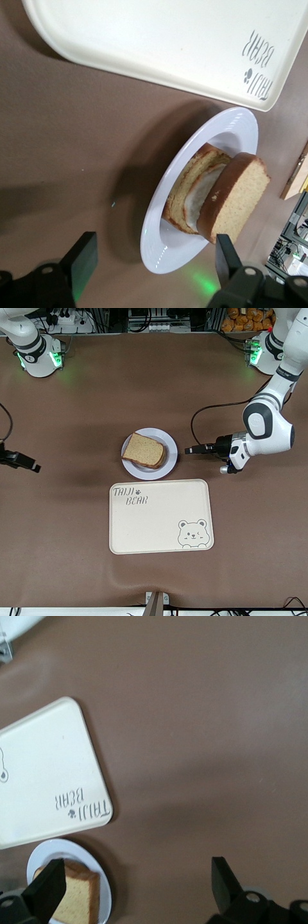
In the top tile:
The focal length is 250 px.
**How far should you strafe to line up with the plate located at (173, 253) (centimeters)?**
Right by 1.2 cm.

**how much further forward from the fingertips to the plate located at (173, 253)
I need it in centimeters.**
13.7 cm.

